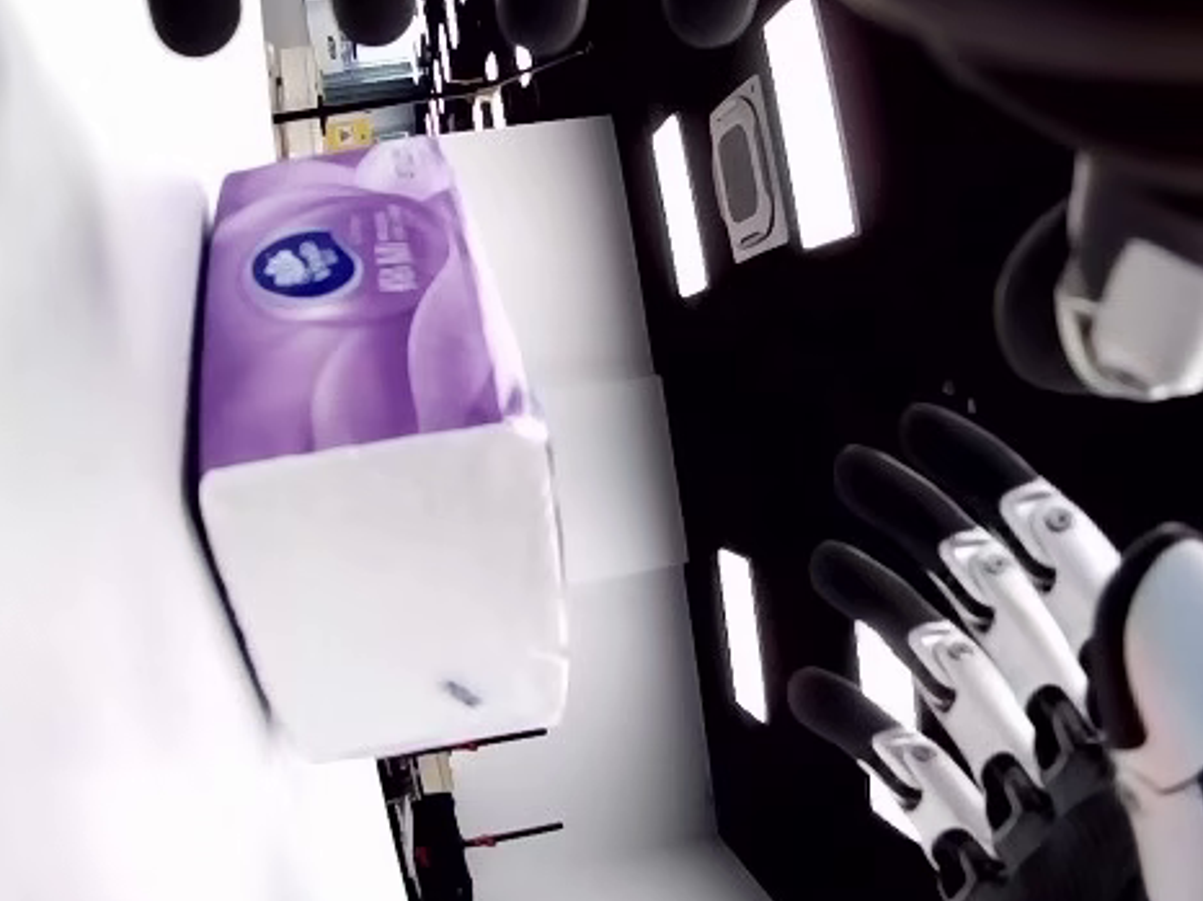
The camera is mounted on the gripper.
Input: To grasp the soft purple-and-white rectangular tissue pack near (378, 484), what opening width is needed in cm? Return JSON.
Output: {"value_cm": 6.6}
Input: How long is the soft purple-and-white rectangular tissue pack near (378, 484), measured along its longest visible side in cm? Return JSON.
Output: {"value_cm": 15.6}
